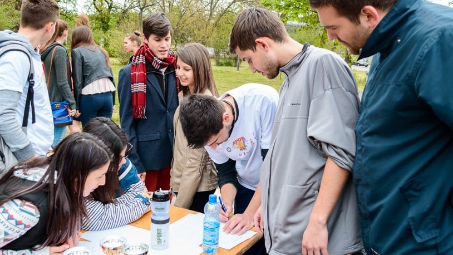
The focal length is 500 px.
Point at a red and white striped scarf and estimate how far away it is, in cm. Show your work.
Pixel: (142, 76)
Edge pixels: (132, 115), (152, 52)
Span in pixels = √((152 - 132)² + (115 - 52)²) = 66 px
Real span ≈ 40.7 cm
Depth = focal length × real span / span in pixels = 500 × 40.7 / 66 = 308.3 cm
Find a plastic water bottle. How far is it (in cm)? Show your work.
Pixel: (211, 226)
Edge pixels: (210, 254), (212, 194)
Span in pixels = √((212 - 210)² + (254 - 194)²) = 60 px
Real span ≈ 24.5 cm
Depth = focal length × real span / span in pixels = 500 × 24.5 / 60 = 204.2 cm
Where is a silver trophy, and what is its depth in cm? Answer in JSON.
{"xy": [114, 251], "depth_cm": 176.5}
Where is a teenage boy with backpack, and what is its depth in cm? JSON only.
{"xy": [19, 82], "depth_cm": 245.5}
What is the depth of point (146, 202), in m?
2.384
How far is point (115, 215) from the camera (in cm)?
222.9
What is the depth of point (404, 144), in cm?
155.4
